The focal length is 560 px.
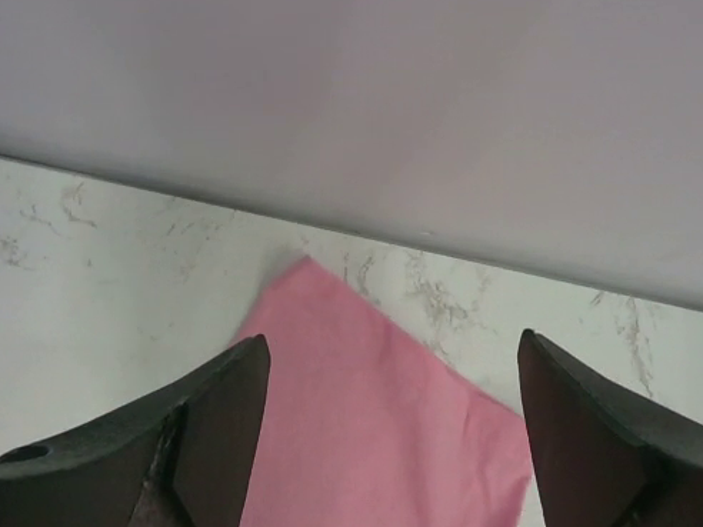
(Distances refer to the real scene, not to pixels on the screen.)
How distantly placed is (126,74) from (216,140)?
46 millimetres

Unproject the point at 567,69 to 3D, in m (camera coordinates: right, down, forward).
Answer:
(0.064, -0.058, 0.163)

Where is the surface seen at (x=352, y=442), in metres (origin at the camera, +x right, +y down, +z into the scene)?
(0.000, 0.089, 0.276)

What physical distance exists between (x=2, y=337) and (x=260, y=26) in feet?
0.538

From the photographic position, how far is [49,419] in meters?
0.229

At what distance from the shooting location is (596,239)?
0.303 metres

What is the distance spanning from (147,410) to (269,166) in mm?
168

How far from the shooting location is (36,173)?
24.8 centimetres

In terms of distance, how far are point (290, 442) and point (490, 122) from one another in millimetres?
170

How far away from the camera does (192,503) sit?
9.5 centimetres

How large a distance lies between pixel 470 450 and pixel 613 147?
18.0cm

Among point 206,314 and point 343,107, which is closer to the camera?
point 343,107

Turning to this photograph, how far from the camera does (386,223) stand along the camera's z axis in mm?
304

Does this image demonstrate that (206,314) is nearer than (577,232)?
Yes

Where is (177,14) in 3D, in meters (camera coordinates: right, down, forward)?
(-0.047, -0.068, 0.158)

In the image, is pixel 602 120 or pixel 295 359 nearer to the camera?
pixel 602 120

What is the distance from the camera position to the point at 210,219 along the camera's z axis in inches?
10.78

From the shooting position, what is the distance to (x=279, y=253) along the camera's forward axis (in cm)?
28.4

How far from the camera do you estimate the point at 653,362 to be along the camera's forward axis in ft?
1.235

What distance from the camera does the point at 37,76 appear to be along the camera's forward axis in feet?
0.638

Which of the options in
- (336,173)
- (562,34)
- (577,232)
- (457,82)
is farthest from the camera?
(577,232)

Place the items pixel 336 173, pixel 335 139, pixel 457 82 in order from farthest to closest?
pixel 336 173
pixel 335 139
pixel 457 82

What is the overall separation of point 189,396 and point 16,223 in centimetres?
18.3
